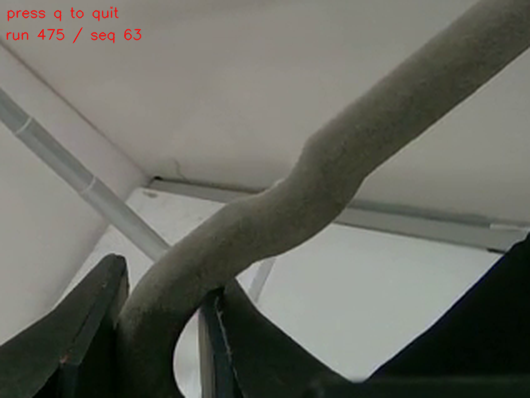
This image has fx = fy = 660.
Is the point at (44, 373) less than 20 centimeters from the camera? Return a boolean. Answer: True
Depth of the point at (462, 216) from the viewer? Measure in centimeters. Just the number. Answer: 66.5
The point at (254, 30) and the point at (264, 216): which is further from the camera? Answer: point at (254, 30)
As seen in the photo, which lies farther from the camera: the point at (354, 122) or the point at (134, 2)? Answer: point at (134, 2)
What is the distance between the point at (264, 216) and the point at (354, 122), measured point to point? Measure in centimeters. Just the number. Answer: 2.1
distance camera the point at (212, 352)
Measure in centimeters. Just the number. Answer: 10.3
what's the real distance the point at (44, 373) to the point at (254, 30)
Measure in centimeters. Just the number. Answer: 53.7
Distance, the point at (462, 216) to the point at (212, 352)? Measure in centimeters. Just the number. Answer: 59.6
